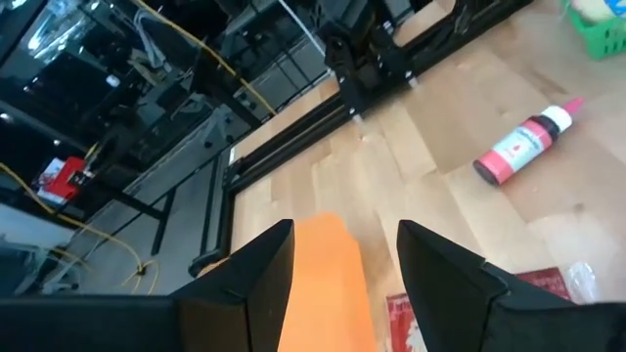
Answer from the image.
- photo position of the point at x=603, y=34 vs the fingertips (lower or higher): higher
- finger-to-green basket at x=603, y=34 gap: 15.3 in
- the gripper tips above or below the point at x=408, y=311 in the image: above
